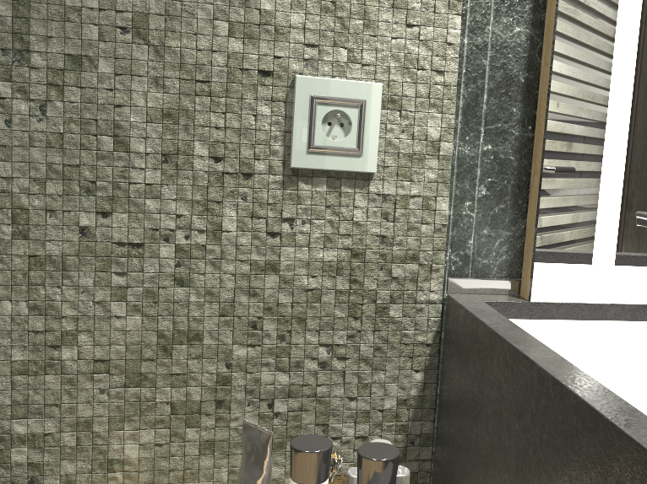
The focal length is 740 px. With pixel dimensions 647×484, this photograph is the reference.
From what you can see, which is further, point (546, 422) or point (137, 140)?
point (137, 140)

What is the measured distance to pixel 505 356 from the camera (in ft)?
2.82

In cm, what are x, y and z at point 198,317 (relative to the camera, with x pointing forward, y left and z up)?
(107, 17, -11)

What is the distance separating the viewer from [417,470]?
1.14 metres

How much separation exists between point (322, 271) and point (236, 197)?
6.3 inches

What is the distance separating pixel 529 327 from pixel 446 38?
44cm

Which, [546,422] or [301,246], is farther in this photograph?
[301,246]

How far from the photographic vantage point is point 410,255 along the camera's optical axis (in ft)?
3.58

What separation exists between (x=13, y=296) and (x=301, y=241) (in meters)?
0.38

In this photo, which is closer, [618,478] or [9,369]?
[618,478]

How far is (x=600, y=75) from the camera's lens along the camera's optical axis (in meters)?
1.04

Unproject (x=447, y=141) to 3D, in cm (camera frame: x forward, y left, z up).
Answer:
(107, -18, 15)

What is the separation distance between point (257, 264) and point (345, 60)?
315 mm

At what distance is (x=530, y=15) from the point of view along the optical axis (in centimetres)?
106

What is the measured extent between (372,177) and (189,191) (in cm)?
26

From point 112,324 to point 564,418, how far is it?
0.64 meters

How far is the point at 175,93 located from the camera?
3.35ft

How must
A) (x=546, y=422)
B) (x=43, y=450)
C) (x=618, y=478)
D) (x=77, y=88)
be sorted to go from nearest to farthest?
(x=618, y=478)
(x=546, y=422)
(x=77, y=88)
(x=43, y=450)

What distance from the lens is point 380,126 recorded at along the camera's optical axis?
1058mm

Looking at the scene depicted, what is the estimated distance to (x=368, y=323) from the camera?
1.10 metres

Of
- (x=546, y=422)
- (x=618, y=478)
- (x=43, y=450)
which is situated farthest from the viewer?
(x=43, y=450)

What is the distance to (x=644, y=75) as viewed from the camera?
1.05 m

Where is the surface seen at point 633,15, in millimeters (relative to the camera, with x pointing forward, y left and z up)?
(1032, -454, 334)
